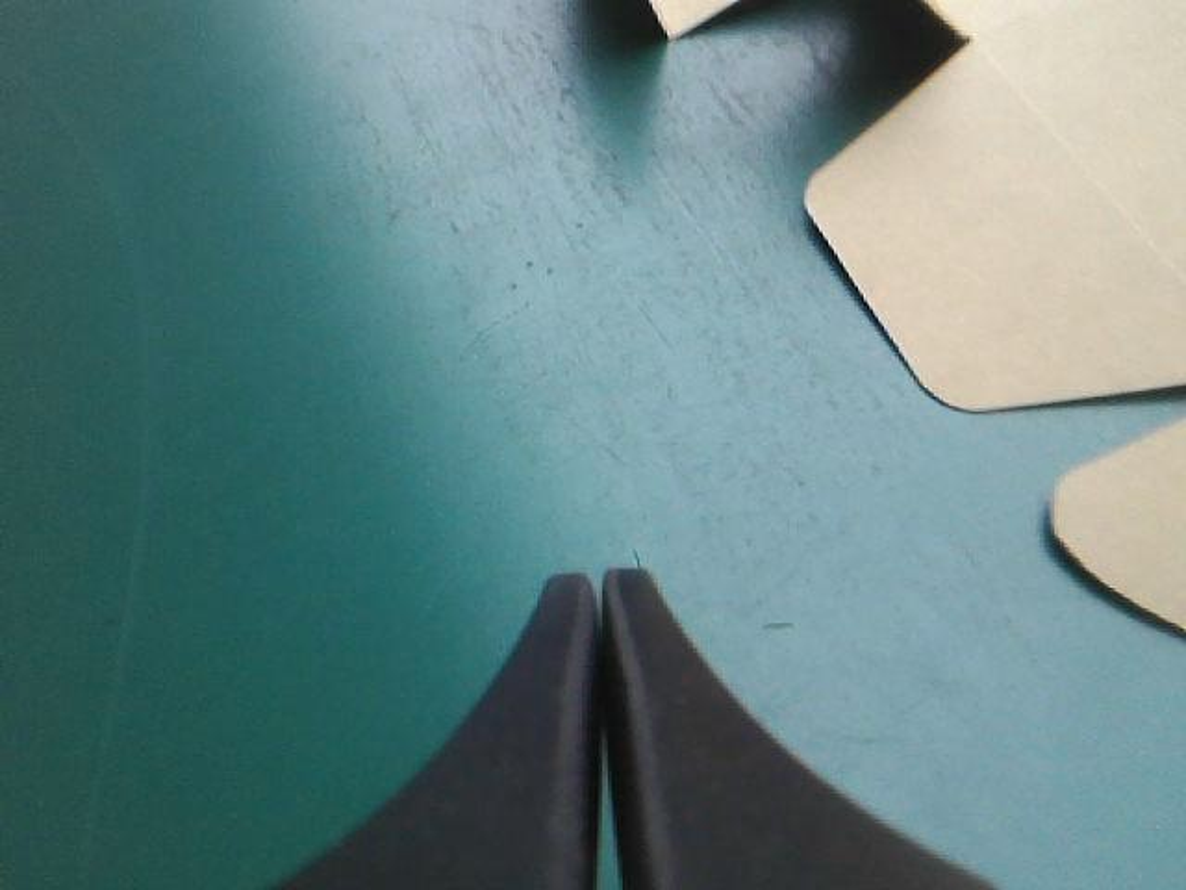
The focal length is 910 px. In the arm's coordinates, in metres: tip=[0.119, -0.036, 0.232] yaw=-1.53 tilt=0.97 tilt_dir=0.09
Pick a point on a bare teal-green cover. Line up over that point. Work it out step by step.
Bare teal-green cover: at (336, 371)
Spot straight below the gripper: (655, 858)
Gap right in the picture ≈ -0.120 m
Gap up in the picture ≈ 0.189 m
Picture right, in the arm's axes = (cos(yaw), sin(yaw)) = (cos(-1.53), sin(-1.53)) = (0.041, -0.999)
Picture up, in the arm's axes = (-sin(yaw), cos(yaw)) = (0.999, 0.041)
Move = gap right × picture right + gap up × picture up = -0.120 × (0.041, -0.999) + 0.189 × (0.999, 0.041) = (0.184, 0.128) m
Target = tip + move = (0.119, -0.036) + (0.184, 0.128) = (0.303, 0.092) m
Length of the move = √(0.184² + 0.128²) = 0.224 m
Lined up before the move (within 0.02 m)? 0.224 ≥ 0.02, so no
